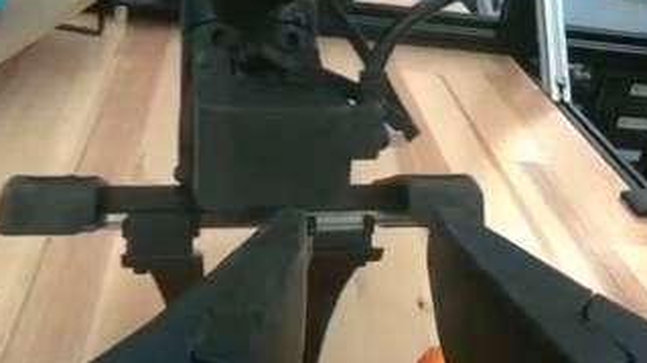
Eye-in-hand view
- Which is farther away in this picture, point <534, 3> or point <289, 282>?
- Between point <534, 3> and point <289, 282>, the one lying at greater depth is point <534, 3>.
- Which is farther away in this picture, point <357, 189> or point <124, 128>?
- Between point <357, 189> and point <124, 128>, the one lying at greater depth is point <124, 128>.
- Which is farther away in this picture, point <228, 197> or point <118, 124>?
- Between point <228, 197> and point <118, 124>, the one lying at greater depth is point <118, 124>.
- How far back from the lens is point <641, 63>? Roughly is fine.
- The depth at point <641, 63> is 0.73 metres.
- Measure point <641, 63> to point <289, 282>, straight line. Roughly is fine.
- The distance of point <641, 63> from point <289, 282> is about 0.76 metres.
